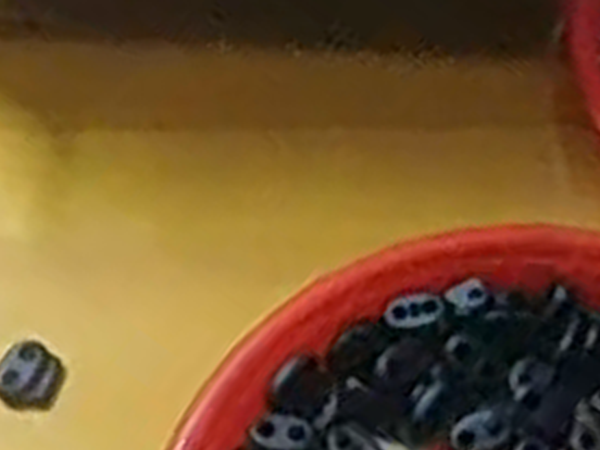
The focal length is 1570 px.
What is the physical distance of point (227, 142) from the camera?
572 millimetres

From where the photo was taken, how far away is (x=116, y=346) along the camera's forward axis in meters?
0.530

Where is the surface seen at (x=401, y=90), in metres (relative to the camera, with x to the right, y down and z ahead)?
(0.038, -0.050, 0.581)

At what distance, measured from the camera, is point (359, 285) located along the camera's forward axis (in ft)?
1.686

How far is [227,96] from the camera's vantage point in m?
0.584

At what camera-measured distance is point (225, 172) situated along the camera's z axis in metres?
0.563

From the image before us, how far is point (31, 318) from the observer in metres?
0.541

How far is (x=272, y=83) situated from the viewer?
0.585m

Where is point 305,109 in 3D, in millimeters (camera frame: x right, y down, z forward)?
(2, -43, 578)

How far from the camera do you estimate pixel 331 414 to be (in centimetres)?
50.4

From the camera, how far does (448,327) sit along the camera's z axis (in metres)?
0.513
